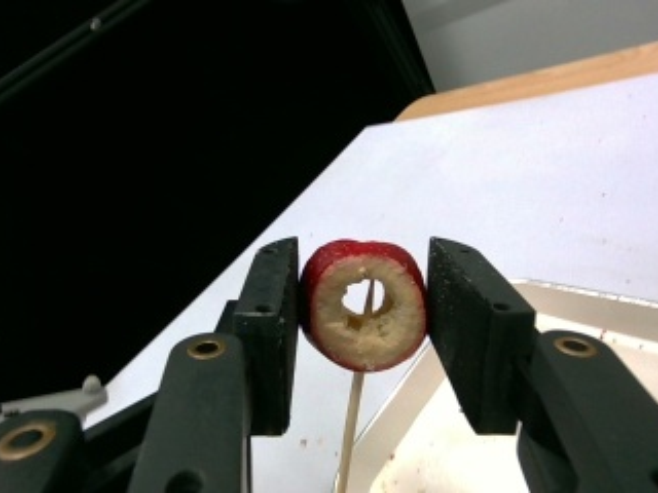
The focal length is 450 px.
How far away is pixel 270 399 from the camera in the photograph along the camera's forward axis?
0.246 feet

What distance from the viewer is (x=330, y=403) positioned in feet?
0.892

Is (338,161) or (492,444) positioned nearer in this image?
(492,444)

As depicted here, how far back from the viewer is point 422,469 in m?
0.203

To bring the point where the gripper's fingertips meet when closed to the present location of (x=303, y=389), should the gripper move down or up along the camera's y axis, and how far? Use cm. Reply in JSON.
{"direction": "down", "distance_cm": 8.6}

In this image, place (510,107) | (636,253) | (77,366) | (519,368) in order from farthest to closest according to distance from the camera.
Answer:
(77,366) > (510,107) > (636,253) > (519,368)

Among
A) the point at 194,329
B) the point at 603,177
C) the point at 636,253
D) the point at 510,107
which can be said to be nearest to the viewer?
the point at 636,253

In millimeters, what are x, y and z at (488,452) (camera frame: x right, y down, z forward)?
(69, 89, 192)

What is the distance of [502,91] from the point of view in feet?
1.599

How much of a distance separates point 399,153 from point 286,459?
342mm

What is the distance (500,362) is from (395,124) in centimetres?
52.3

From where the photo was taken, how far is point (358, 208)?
44.7 centimetres

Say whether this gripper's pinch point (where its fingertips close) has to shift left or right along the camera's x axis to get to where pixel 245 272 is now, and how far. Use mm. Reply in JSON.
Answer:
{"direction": "left", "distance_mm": 100}

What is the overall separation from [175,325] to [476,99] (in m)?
0.422

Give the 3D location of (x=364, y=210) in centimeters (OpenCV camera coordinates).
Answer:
(3.5, -3.5, 43.6)

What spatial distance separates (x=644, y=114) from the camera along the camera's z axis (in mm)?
305

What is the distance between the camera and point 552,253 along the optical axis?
0.259 meters

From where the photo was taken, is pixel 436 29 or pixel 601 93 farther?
pixel 436 29

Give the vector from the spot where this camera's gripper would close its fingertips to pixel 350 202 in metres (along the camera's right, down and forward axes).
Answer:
(0.014, -0.055, 0.356)

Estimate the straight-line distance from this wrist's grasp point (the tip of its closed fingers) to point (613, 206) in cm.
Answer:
21.7

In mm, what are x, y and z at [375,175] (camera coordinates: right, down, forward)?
(50, -76, 482)

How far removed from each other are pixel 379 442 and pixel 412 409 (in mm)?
23

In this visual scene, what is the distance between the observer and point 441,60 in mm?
1515

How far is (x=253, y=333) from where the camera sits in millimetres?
72

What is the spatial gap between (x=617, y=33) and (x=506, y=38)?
0.293 m

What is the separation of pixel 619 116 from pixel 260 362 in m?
0.347

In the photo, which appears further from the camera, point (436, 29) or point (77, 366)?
point (436, 29)
